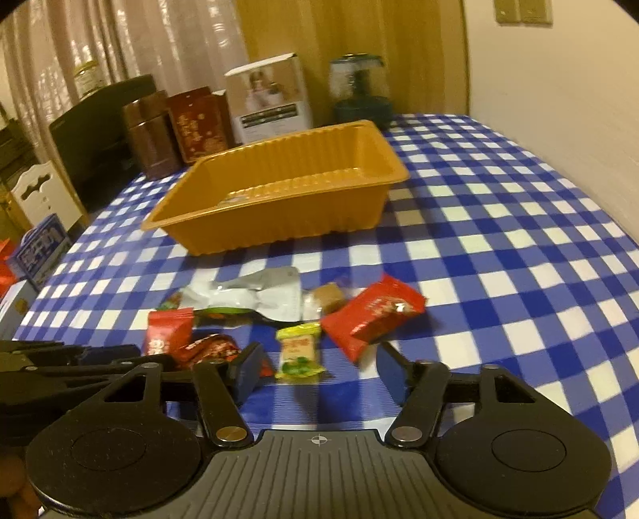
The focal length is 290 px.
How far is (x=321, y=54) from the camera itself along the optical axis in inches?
20.63

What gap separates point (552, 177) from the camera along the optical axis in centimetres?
33.4

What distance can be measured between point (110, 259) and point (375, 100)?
0.540 metres

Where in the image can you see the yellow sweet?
[300,351]

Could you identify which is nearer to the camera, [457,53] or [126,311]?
[126,311]

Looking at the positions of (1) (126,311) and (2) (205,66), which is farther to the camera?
(2) (205,66)

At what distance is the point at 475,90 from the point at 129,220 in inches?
31.22

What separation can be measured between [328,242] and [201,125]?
44.1 cm

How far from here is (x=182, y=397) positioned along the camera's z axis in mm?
81

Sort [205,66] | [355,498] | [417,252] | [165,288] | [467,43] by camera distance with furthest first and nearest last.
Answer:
[205,66], [467,43], [165,288], [417,252], [355,498]

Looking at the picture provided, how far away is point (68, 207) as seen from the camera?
3.602 ft

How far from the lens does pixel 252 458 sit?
4.9 centimetres

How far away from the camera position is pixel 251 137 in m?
0.529

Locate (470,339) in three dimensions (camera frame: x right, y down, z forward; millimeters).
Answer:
(107, 45, 188)

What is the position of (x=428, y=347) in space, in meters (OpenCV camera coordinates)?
(0.075, 0.049, 0.191)

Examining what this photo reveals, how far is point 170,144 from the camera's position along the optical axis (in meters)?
0.554

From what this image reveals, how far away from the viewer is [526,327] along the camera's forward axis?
182 millimetres

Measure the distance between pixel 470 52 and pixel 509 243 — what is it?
57.3cm
